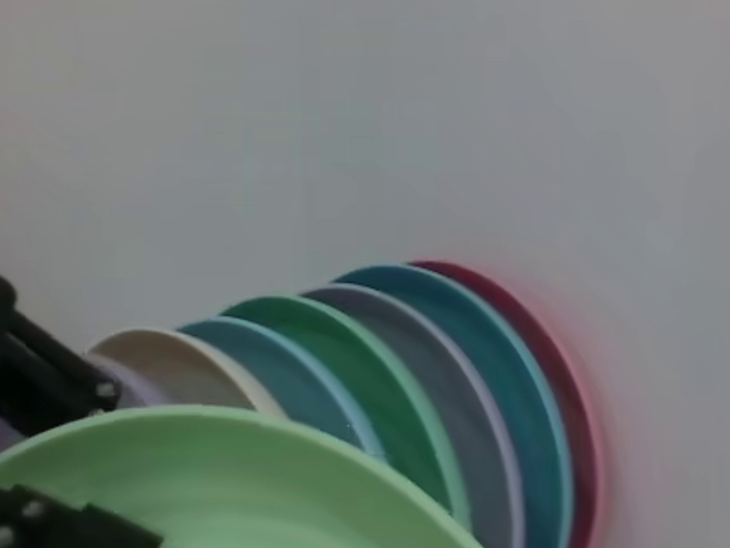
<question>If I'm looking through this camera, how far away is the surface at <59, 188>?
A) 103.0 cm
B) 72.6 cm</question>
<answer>B) 72.6 cm</answer>
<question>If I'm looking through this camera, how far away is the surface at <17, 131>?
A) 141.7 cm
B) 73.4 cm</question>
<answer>B) 73.4 cm</answer>
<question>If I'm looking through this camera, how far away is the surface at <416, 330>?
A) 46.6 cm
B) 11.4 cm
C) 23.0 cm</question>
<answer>A) 46.6 cm</answer>
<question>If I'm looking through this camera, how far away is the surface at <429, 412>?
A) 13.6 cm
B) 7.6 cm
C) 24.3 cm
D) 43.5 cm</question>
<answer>D) 43.5 cm</answer>
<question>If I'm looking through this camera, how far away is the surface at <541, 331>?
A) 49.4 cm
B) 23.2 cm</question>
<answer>A) 49.4 cm</answer>
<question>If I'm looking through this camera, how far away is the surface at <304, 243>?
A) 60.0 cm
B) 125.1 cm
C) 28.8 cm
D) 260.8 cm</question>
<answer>A) 60.0 cm</answer>
